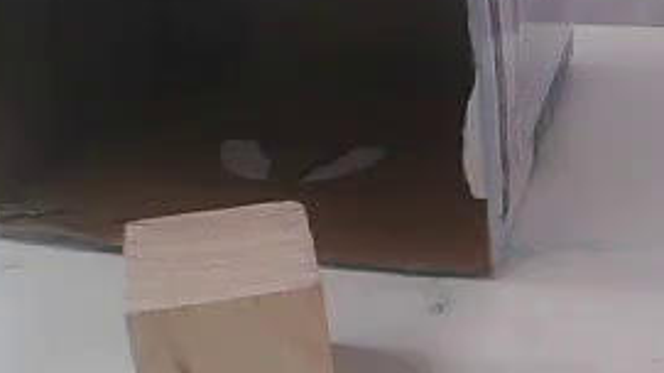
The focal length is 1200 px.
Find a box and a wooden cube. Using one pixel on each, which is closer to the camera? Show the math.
Box: pixel (175, 8), depth ≈ 62.5 cm
Wooden cube: pixel (229, 337), depth ≈ 37.5 cm
Depths: 37.5 < 62.5
Closer: wooden cube
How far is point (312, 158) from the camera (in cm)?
57.9
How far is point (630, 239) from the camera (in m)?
0.51
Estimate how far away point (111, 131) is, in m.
0.60
